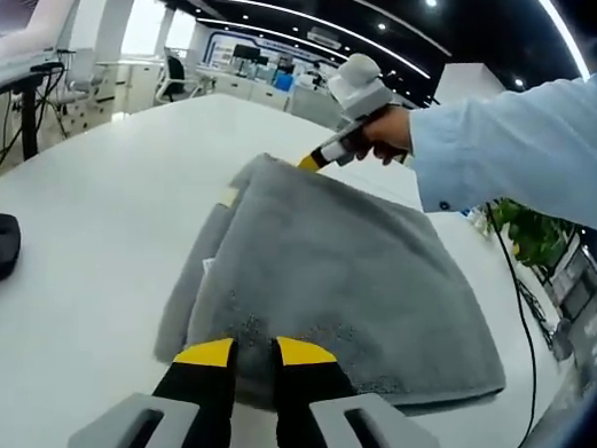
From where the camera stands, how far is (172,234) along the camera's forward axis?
0.18 meters

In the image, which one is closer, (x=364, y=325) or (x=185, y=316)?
(x=185, y=316)

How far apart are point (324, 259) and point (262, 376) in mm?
125

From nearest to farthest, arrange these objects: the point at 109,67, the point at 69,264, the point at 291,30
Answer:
the point at 69,264, the point at 109,67, the point at 291,30

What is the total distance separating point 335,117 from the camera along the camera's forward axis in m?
2.48

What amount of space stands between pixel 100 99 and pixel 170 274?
13.821 ft

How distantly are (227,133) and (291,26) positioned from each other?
20.868 ft

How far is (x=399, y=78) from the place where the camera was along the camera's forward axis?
4.99 m

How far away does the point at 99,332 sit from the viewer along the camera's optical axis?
90 mm

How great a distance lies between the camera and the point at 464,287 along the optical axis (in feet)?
1.04

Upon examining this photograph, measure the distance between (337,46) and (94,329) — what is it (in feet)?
22.25

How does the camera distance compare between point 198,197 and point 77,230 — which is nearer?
point 77,230

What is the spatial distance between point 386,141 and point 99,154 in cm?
37.0

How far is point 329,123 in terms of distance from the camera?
2.47 m

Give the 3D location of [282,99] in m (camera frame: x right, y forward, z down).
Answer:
(-0.138, 2.410, -1.362)

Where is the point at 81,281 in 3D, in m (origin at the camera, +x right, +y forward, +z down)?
(-0.136, 0.106, 0.036)

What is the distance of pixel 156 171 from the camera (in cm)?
24.3

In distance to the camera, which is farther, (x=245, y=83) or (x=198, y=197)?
(x=245, y=83)

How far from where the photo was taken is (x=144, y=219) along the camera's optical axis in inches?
6.94

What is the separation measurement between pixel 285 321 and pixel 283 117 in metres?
0.85

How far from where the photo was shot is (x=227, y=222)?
8.51 inches

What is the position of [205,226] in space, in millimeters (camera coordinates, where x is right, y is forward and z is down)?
(-80, 201, 2)

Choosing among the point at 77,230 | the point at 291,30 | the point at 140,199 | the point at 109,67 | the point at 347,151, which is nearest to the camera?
the point at 77,230
